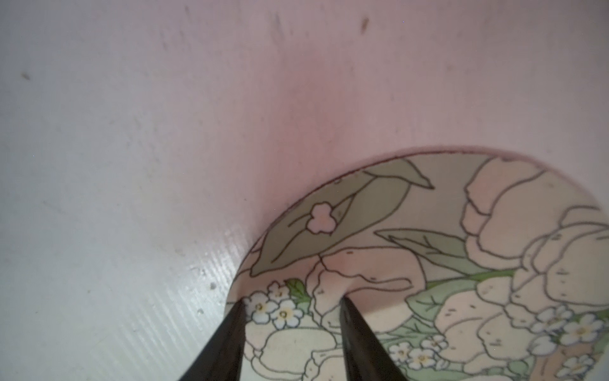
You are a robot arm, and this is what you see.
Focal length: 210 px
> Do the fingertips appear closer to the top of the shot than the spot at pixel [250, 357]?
Yes
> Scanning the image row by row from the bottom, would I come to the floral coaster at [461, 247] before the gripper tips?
No
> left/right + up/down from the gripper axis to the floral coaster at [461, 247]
Right: 66mm, up: 31mm
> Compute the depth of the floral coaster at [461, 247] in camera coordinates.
~85mm
